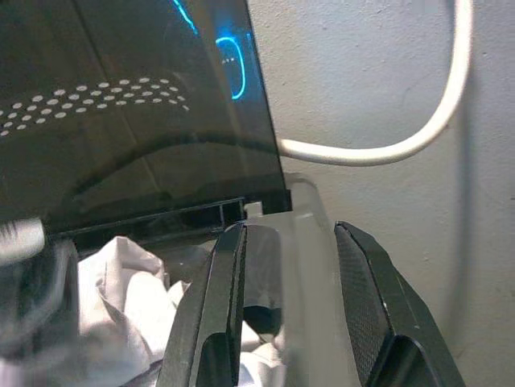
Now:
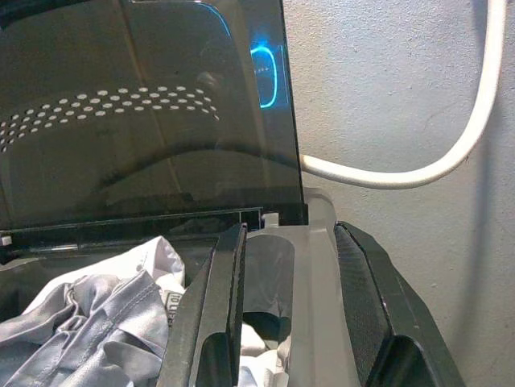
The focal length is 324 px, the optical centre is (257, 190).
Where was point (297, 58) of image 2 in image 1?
[265, 41]
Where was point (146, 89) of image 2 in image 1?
[108, 84]
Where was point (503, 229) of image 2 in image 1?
[487, 195]
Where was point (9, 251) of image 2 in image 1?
out of view
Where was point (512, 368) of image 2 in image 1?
[505, 329]
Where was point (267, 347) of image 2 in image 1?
[262, 341]
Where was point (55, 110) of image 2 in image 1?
[9, 116]
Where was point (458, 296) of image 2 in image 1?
[449, 266]
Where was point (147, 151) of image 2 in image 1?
[116, 151]
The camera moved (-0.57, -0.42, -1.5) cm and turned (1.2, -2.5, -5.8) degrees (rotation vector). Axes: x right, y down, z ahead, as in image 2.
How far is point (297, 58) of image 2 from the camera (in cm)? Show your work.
Same point in image 1: (265, 41)
Lens distortion: small
With the camera's turn undone = (265, 41) rotated by (-1.2, 2.5, 5.8) degrees = (294, 51)
Parallax in y = 51 - 58 = -7 px, too small to triangulate
Estimated depth ~ 48.4 cm
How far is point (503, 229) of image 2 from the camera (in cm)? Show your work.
Same point in image 1: (487, 195)
Lens distortion: small
With the camera's turn undone = (487, 195) rotated by (-1.2, 2.5, 5.8) degrees = (507, 227)
Parallax in x = 507 - 503 = 4 px, too small to triangulate
Estimated depth ~ 52.9 cm
